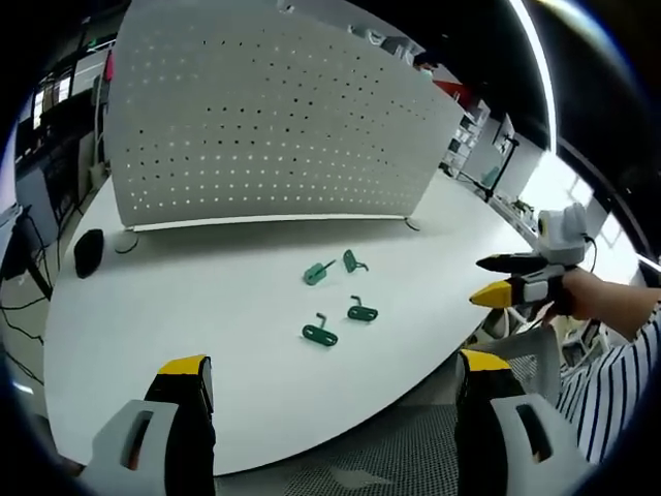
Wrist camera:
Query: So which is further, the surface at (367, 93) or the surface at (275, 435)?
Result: the surface at (367, 93)
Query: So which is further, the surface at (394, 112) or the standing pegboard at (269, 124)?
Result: the surface at (394, 112)
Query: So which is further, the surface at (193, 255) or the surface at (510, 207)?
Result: the surface at (510, 207)
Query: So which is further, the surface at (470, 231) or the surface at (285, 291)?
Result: the surface at (470, 231)
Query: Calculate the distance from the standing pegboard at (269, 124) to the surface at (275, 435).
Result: approx. 40.2 centimeters
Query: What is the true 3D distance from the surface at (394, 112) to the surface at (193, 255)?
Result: approx. 44.0 centimeters
